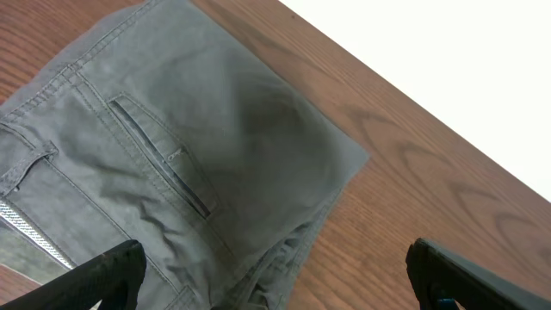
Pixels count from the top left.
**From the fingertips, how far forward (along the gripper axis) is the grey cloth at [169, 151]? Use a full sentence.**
Along the tool axis, the grey cloth at [169, 151] sits beyond the tool tip by 0.155 metres.

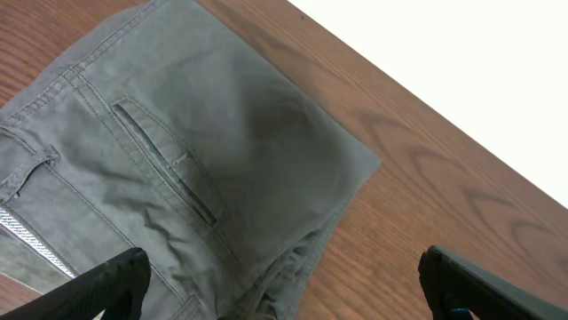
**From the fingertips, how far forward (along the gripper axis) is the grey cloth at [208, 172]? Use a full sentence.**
Along the tool axis, the grey cloth at [208, 172] sits beyond the tool tip by 0.155 metres.

